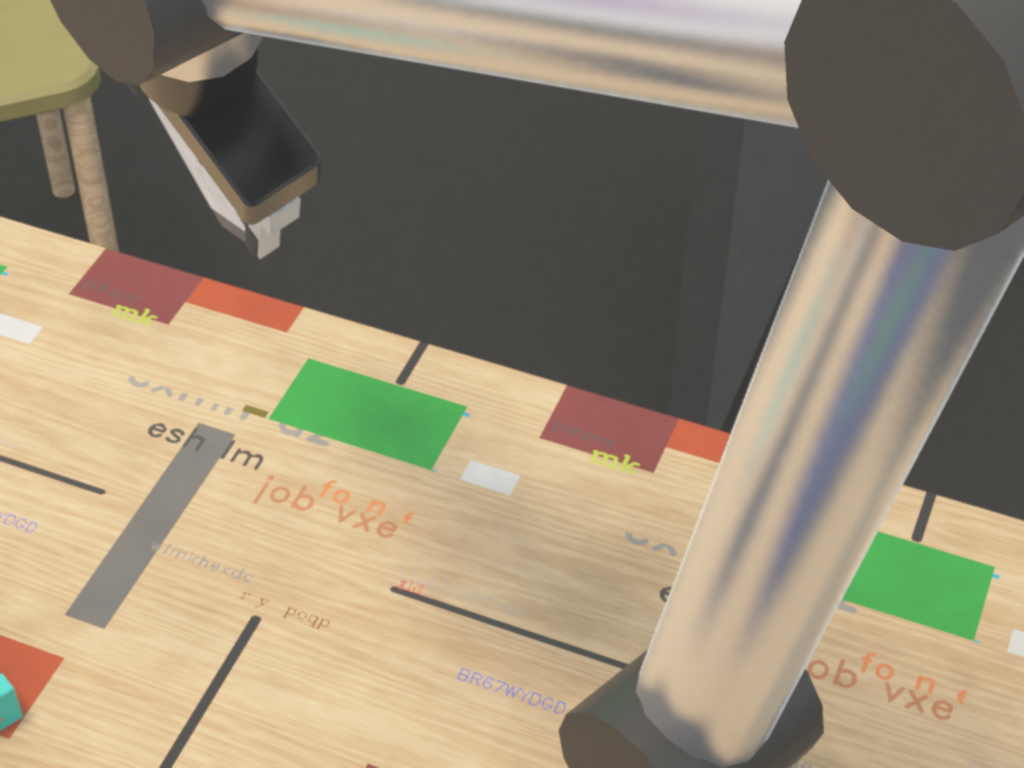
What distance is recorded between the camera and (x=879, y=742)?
3.464 feet

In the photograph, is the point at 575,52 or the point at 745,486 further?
the point at 745,486

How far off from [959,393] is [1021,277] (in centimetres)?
22.5

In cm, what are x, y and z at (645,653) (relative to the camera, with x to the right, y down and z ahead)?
(6.4, 13.0, 92.8)

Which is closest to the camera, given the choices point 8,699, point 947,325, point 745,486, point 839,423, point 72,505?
point 947,325

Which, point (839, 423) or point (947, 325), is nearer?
point (947, 325)

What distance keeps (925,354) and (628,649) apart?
0.501 meters

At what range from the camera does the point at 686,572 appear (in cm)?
79.9

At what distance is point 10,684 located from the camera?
1.042m

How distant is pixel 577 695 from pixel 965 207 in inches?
23.15

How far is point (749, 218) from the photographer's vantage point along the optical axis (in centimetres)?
195.2

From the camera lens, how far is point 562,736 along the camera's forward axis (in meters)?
0.924

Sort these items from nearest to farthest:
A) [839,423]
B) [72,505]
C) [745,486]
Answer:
[839,423], [745,486], [72,505]

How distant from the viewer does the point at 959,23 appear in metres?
0.506

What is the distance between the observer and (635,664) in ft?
3.017

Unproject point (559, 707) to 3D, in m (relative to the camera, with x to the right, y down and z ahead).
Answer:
(0.026, 0.180, 1.069)

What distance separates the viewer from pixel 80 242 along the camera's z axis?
132.7 cm

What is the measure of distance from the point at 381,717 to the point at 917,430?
0.477 meters

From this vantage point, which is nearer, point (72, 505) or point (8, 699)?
point (8, 699)

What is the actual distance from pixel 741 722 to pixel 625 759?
68 millimetres

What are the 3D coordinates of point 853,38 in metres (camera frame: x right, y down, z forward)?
(0.096, -0.097, 0.538)

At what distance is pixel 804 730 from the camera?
0.911m

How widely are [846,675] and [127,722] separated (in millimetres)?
403
